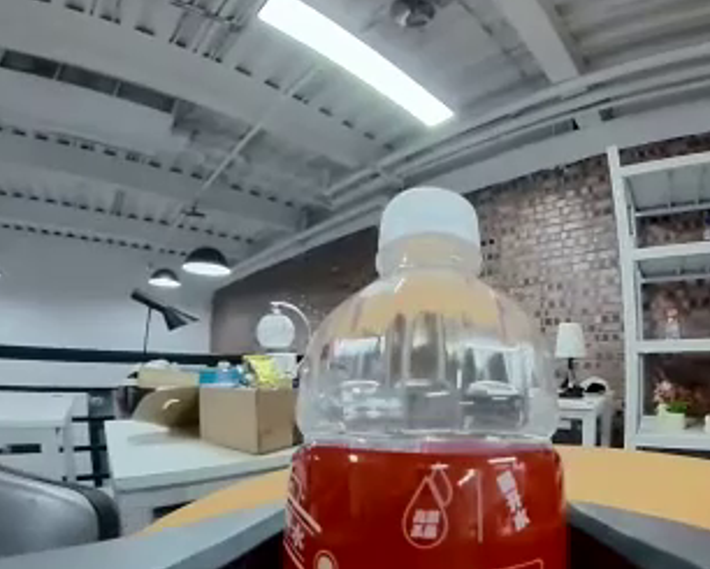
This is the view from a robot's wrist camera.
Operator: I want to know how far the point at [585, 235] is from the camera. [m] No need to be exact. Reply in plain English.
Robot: The camera is separated from the point at [585, 235] by 2.04 m.
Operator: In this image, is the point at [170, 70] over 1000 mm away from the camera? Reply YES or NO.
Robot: YES
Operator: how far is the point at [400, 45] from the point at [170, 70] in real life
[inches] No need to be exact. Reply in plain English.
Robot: Measured in 3D, the distance from the point at [170, 70] to the point at [400, 45] is 61 in.
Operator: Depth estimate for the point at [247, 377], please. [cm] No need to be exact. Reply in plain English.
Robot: The point at [247, 377] has a depth from the camera of 95 cm.
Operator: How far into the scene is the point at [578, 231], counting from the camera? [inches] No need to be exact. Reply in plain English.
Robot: The point at [578, 231] is at a depth of 82 in.
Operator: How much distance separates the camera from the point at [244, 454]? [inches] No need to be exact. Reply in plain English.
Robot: The point at [244, 454] appears at a camera distance of 29 in.
